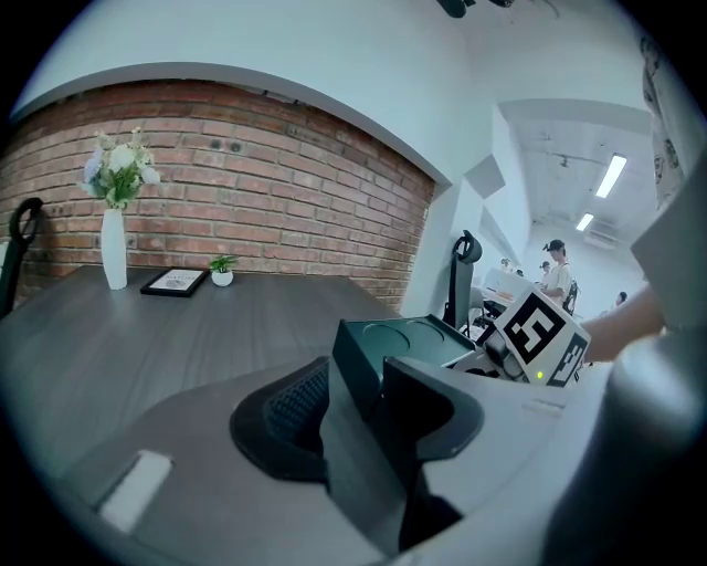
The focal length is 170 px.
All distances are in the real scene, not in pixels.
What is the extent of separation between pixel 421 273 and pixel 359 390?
94.2cm

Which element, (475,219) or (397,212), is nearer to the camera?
(397,212)

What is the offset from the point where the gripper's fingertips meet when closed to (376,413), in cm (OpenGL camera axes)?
(1.7, -11.0, -6.0)

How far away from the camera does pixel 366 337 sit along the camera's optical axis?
25.9 cm

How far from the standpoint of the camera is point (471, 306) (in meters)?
1.258

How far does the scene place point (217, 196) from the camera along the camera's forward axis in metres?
0.425

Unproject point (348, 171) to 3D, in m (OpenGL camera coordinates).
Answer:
(-0.031, 0.459, -0.636)

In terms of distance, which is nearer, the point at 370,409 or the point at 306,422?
the point at 306,422

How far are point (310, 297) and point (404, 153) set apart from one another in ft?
2.501

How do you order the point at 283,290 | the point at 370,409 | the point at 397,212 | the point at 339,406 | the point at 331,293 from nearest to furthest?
1. the point at 370,409
2. the point at 339,406
3. the point at 283,290
4. the point at 331,293
5. the point at 397,212

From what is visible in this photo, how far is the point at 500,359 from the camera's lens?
13.5 cm

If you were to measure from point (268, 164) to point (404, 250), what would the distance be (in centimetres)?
81.8

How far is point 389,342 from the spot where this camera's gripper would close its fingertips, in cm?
16.7

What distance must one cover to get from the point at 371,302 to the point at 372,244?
36.1 cm

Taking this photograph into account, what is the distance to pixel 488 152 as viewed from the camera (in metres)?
0.621

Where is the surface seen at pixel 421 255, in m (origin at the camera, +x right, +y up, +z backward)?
(0.422, 0.155, -1.028)

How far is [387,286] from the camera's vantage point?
1.005 meters

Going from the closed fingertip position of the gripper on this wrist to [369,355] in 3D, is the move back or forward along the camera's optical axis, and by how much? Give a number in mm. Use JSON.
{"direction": "forward", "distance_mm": 97}

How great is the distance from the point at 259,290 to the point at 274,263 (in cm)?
17.9

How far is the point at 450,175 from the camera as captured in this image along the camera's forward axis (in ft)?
2.600

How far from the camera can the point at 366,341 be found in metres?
0.250

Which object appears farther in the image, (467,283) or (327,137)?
(467,283)

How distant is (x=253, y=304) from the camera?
38.3cm

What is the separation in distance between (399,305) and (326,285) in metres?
0.675

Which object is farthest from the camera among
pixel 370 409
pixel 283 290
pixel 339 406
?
pixel 283 290

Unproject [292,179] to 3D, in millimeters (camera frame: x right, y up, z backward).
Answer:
(-234, 369, -539)

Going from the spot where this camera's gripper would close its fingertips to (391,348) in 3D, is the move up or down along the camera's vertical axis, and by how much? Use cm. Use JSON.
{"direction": "down", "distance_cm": 5.4}
